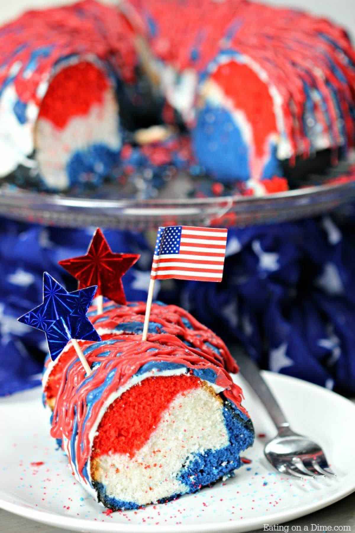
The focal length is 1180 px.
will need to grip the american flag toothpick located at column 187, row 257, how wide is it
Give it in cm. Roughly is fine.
My estimate is 3 cm.
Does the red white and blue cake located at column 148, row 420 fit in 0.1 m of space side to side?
Yes.
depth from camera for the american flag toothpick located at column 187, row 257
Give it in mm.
I'd estimate 572 mm.
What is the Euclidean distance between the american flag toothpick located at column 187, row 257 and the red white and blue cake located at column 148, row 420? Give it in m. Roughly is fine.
Around 0.08 m.
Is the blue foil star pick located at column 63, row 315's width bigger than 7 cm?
No.
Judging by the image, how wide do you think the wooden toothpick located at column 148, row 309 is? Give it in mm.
Best guess: 2 mm.
